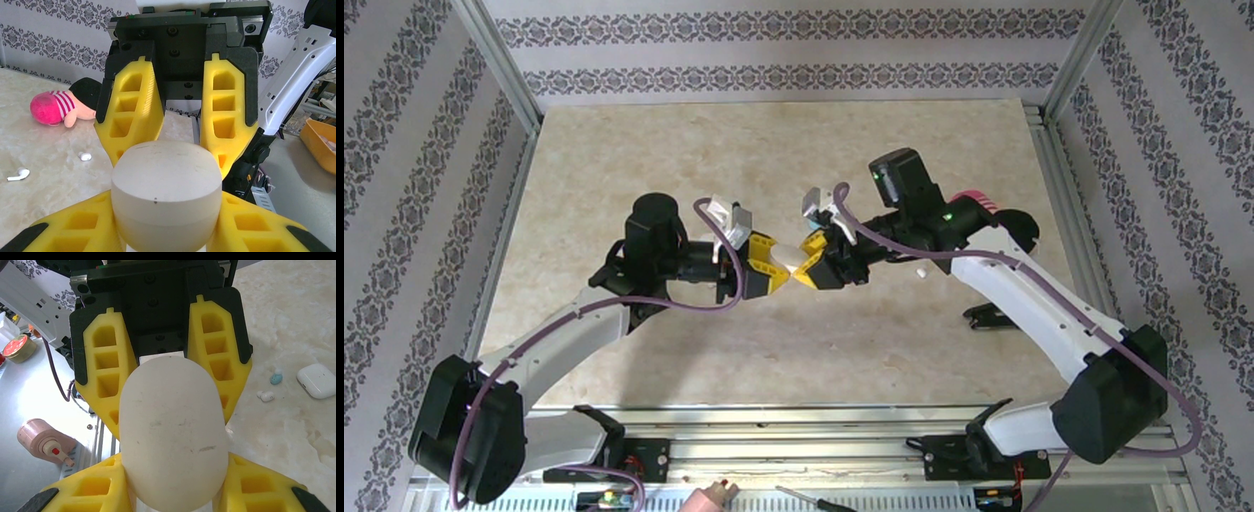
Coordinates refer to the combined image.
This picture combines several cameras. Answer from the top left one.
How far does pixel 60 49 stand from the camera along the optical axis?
67.8 cm

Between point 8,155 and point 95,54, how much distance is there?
1.383 ft

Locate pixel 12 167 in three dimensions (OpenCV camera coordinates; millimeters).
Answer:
(-272, 71, 366)

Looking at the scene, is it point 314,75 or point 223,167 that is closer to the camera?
point 223,167

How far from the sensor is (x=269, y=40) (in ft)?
2.043

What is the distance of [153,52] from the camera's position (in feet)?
0.375

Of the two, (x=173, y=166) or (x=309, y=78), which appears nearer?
(x=173, y=166)

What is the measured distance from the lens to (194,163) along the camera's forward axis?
2.98 inches

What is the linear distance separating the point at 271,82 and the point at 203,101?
349 millimetres

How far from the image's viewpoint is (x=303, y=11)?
57.8 centimetres

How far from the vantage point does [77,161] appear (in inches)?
16.34

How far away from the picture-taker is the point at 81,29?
0.639 m

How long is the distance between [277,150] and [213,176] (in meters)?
0.684

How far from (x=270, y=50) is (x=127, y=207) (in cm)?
72.0

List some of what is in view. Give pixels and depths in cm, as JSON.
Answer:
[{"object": "pink striped plush toy", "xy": [54, 107], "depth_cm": 45.0}, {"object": "white stemmed earbud", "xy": [20, 177], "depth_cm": 34.7}, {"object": "small white bud", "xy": [83, 156], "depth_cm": 42.0}]

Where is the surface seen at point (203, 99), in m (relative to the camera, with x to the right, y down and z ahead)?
(0.019, -0.014, 0.101)

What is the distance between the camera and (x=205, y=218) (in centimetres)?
6.4

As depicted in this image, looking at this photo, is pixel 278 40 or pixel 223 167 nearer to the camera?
pixel 223 167
